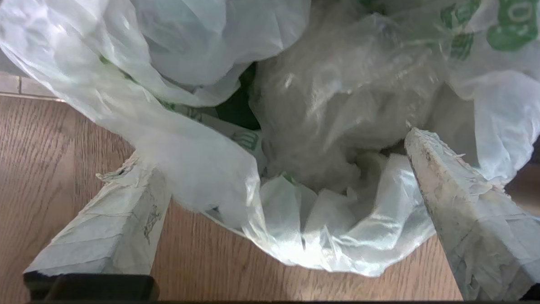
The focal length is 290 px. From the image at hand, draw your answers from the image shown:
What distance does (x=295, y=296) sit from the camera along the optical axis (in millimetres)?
466

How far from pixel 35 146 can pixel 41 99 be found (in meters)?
0.077

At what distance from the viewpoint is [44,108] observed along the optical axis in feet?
1.535

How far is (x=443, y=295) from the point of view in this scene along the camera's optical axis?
0.460 meters

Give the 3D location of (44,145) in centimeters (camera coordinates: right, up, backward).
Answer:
(-36.8, 1.1, -47.0)

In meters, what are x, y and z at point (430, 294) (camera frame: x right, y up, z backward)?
(0.256, -0.227, -0.459)

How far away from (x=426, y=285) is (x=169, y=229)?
1.378ft

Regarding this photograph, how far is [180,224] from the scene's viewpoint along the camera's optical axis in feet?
1.536

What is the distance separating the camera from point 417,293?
0.459 meters

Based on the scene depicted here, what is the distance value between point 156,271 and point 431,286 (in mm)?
444

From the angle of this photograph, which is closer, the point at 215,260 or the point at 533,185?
the point at 533,185

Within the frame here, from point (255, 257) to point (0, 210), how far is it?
16.98 inches

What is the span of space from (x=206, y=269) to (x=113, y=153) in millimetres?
241

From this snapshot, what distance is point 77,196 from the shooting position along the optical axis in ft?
1.557

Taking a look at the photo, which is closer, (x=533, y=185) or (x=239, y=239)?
(x=533, y=185)

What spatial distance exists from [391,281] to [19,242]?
2.024 ft

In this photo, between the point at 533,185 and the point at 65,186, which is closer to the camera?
the point at 533,185

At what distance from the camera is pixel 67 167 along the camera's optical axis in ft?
1.547

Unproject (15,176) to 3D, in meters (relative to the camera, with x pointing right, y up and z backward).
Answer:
(-0.420, -0.041, -0.476)

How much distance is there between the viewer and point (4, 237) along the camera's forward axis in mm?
484

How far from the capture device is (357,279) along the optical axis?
0.461 m
